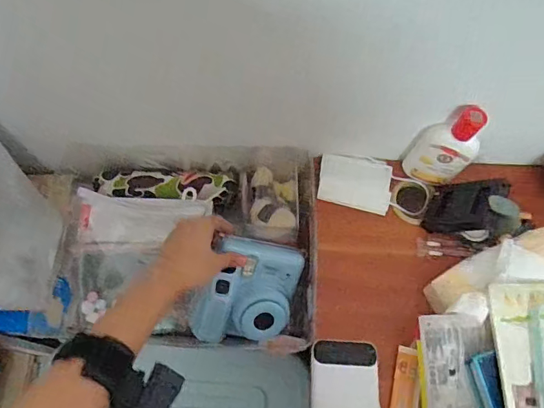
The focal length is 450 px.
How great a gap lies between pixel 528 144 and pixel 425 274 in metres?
0.207

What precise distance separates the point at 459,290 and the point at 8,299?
484 mm

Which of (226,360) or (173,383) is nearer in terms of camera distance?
(173,383)

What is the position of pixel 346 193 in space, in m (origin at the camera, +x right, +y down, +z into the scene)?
(0.089, -0.012, 0.541)

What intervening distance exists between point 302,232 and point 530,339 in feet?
0.814

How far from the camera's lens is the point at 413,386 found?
0.465 m

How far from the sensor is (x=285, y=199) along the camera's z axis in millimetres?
600

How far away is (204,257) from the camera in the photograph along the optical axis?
0.440 metres

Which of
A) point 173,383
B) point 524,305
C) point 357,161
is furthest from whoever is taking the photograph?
point 357,161

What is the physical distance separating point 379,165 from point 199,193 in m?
0.221

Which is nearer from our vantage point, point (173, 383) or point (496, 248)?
point (173, 383)

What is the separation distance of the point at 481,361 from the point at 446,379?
38mm

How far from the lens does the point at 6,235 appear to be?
48.4cm

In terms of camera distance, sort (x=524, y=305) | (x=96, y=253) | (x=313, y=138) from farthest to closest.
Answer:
(x=313, y=138)
(x=96, y=253)
(x=524, y=305)

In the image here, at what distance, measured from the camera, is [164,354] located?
536 millimetres

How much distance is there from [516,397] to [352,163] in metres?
0.291

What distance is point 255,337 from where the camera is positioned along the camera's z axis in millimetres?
495

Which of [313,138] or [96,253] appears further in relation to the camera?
[313,138]

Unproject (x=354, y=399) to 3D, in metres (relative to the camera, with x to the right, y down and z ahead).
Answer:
(0.079, 0.188, 0.436)

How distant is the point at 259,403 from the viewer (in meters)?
0.540

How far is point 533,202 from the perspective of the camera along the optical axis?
545mm

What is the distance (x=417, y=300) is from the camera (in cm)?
51.5

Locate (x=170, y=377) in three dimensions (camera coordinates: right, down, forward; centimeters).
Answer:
(-8.2, 14.0, 36.0)
